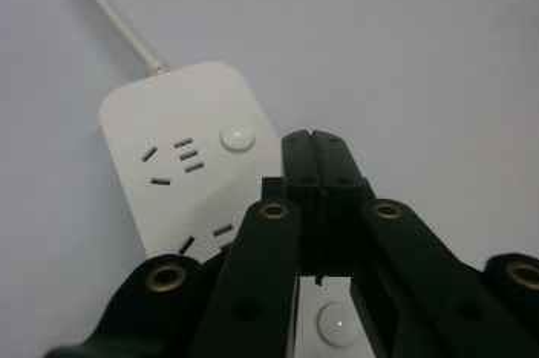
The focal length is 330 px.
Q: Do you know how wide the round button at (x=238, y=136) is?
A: Somewhere near 0.015 m.
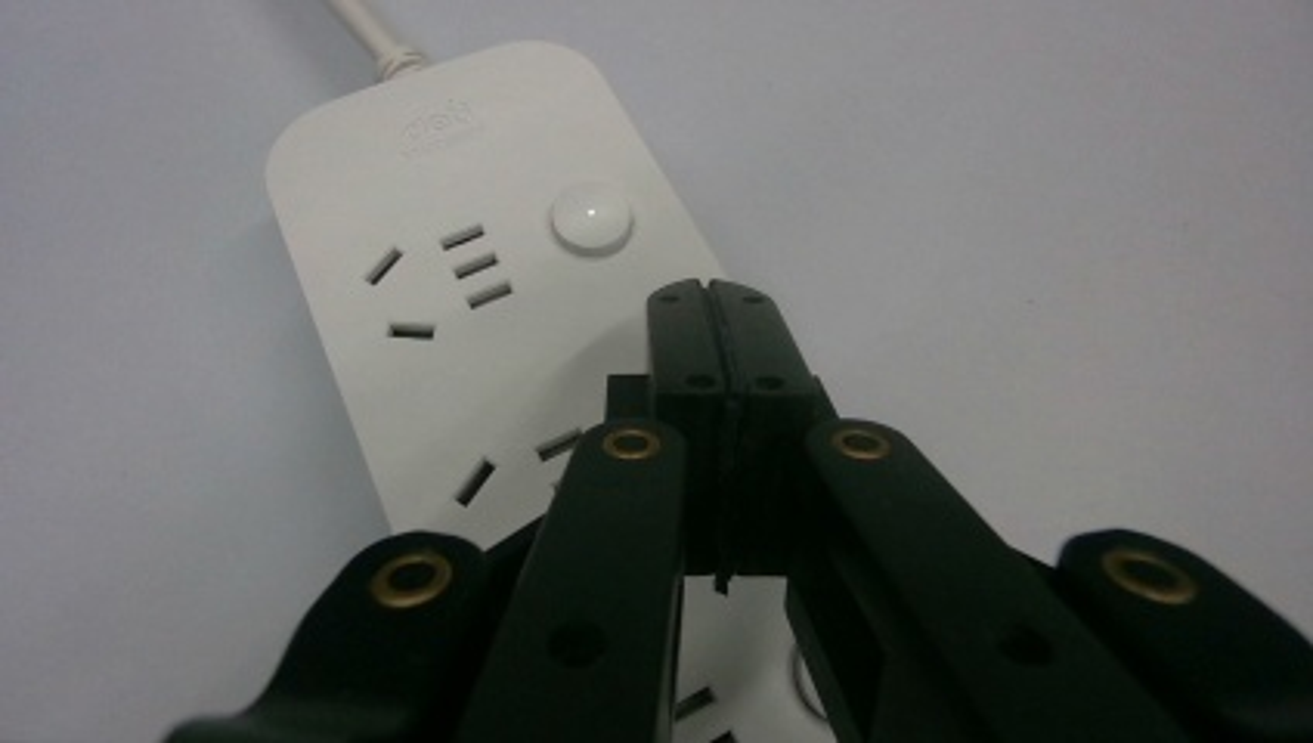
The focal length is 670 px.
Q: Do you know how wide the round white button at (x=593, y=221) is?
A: Somewhere near 0.015 m.
